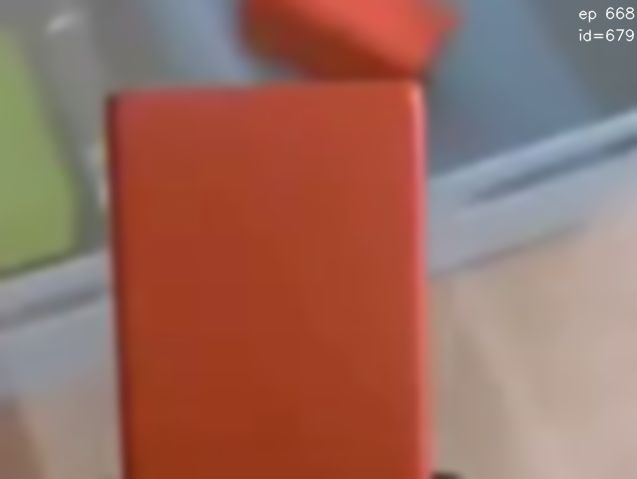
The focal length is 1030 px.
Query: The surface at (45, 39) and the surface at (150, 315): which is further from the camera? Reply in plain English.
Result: The surface at (45, 39), by depth.
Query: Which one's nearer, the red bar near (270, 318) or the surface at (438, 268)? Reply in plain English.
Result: Going with the red bar near (270, 318).
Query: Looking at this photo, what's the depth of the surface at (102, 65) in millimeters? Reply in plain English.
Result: I'd say 344 mm.
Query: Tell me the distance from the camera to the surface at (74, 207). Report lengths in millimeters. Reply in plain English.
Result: 314 mm.
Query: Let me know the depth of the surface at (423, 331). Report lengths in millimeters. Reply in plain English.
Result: Roughly 98 mm.
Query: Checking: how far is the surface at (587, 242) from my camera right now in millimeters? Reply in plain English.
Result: Close to 343 mm.
